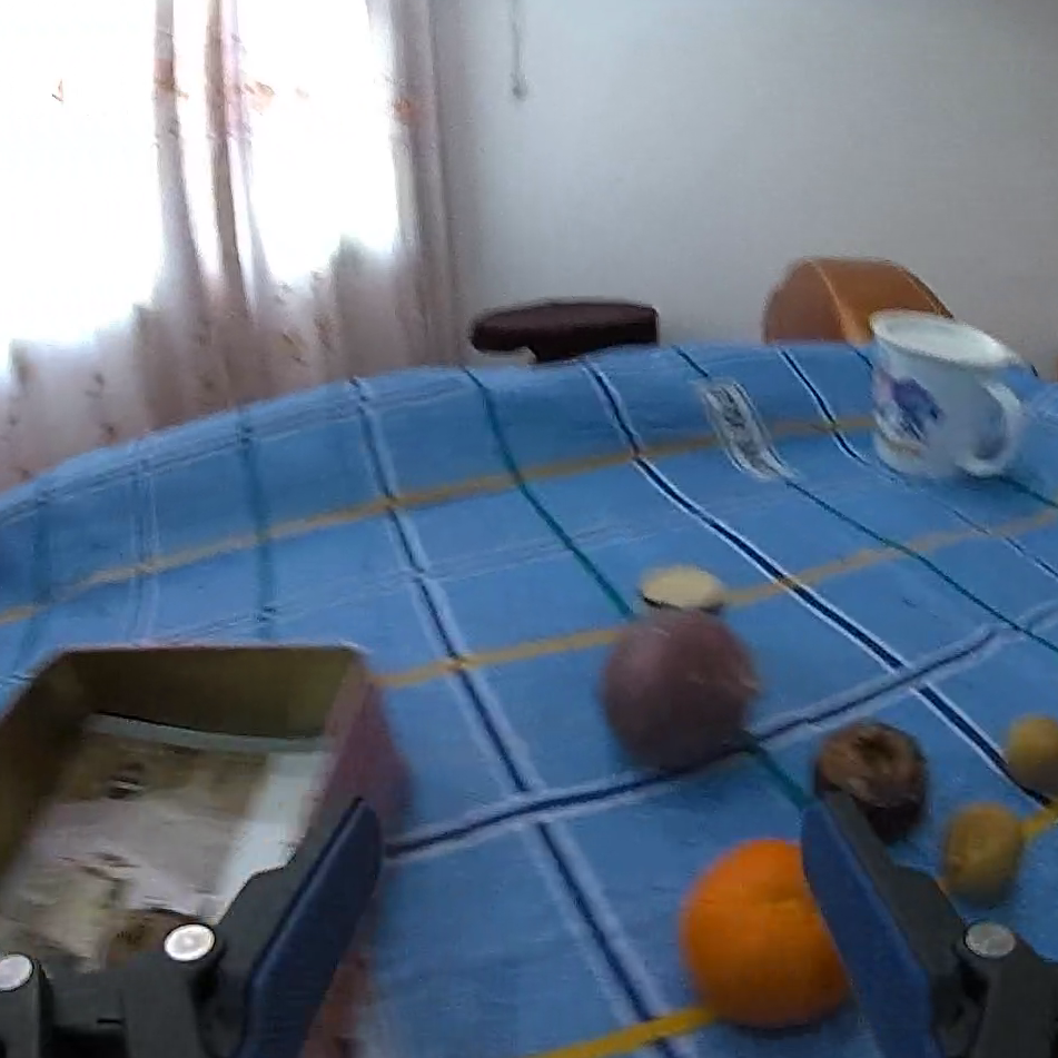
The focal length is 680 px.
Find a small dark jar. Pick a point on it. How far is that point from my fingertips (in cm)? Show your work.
Where the fingertips would meet: at (586, 803), depth ≈ 13.1 cm
Small dark jar: at (682, 590), depth ≈ 25.4 cm
Ahead = object depth - fingertip depth = 25.4 - 13.1 = 12.3 cm
Right of the fingertips ≈ 3.6 cm
Down from the fingertips ≈ -4.8 cm
Straight-line distance = √(ahead² + right² + down²) = √(12.3² + 3.6² + (-4.8)²) = 13.7 cm
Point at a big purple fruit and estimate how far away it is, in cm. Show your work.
Position in the image: (679, 689)
Edges: (597, 691), (758, 691)
Apparent span = 758 - 597 = 161 px
True span ≈ 4.9 cm
Depth = focal length × true span / apparent span = 680 × 4.9 / 161 = 20.7 cm
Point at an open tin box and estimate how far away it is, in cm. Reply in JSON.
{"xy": [161, 743], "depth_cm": 22.3}
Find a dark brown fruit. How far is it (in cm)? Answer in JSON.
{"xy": [874, 773], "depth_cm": 18.4}
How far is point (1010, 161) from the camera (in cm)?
170.4
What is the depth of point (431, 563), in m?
0.332
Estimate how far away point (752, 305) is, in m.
2.243
